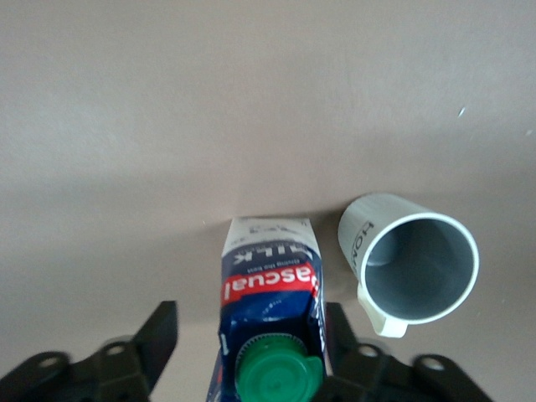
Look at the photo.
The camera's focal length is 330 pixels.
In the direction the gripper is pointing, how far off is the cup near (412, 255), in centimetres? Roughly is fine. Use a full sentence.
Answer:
The along-axis distance from the fingertips to the cup near (412, 255) works out to 14 cm.
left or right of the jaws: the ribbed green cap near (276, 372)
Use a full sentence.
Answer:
From the hand's current position, the ribbed green cap near (276, 372) is to the right.
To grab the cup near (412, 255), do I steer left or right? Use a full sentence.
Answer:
To grasp the cup near (412, 255), the jaws have to slide right.
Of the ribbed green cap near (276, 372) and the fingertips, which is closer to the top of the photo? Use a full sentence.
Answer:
The fingertips are nearer the top of the photo than the ribbed green cap near (276, 372).
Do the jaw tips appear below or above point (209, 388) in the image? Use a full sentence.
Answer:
The jaw tips appear above point (209, 388) in the image.
